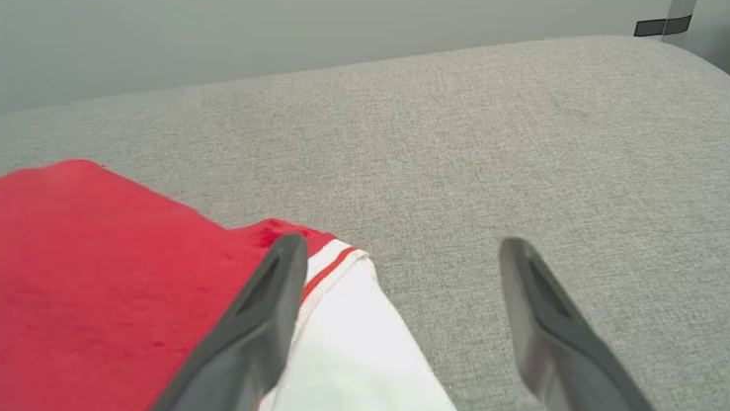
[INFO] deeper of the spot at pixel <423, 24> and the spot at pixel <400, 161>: spot at pixel <423, 24>
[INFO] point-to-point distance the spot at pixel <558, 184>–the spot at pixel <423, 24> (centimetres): 38
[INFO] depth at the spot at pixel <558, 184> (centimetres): 26
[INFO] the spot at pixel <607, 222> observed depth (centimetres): 23
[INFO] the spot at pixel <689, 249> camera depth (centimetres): 21
